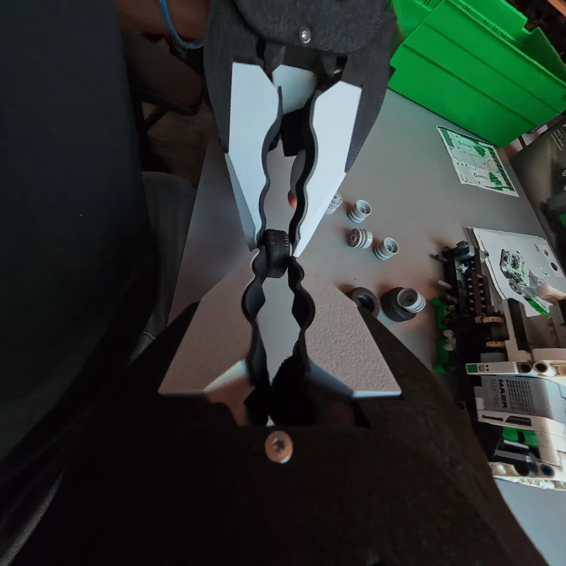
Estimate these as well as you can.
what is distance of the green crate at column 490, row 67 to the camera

12.9 in

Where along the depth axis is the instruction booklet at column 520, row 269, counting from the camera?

12.2 in

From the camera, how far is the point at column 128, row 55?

10.5 in

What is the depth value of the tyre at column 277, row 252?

5.5 in

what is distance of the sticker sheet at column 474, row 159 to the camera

15.3 in

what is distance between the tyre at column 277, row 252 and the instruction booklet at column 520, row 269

14.0 in

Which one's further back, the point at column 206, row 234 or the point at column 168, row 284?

the point at column 168, row 284

